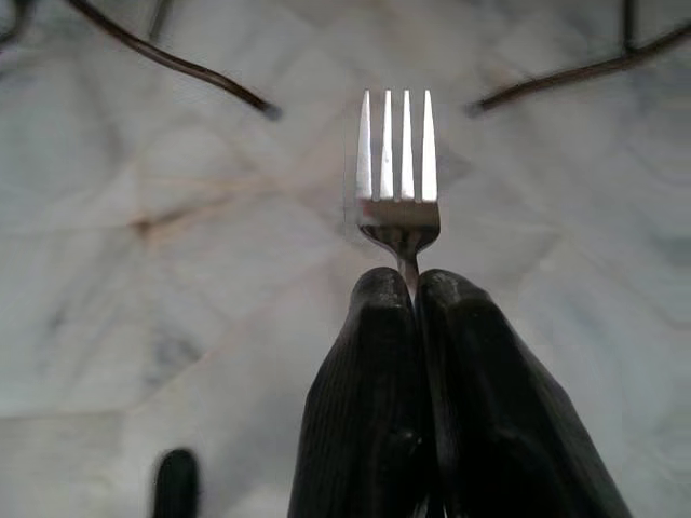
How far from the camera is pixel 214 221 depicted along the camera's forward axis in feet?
2.625

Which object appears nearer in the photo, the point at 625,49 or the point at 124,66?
the point at 625,49

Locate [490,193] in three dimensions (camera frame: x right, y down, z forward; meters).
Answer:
(0.266, -0.110, 0.786)

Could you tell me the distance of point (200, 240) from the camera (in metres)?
0.793

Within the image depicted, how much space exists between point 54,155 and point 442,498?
1016 millimetres

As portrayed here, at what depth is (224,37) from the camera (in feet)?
2.923

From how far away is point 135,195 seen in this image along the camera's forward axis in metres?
0.822

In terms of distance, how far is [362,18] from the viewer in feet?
2.862

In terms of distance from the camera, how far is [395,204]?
0.116 m

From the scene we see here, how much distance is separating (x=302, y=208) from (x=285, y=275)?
0.417ft

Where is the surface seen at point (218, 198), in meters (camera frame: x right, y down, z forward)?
(-0.235, -0.105, 0.809)

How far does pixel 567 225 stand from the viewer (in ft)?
2.550

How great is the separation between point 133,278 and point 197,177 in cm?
22.0

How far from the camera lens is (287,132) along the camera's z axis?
0.826m

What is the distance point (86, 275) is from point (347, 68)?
629mm

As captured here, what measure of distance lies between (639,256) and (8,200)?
119.5 cm

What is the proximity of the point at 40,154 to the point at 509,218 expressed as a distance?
917 millimetres

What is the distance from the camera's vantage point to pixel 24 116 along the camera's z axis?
0.885 m

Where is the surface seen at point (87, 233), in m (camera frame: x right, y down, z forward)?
(-0.484, -0.039, 0.814)
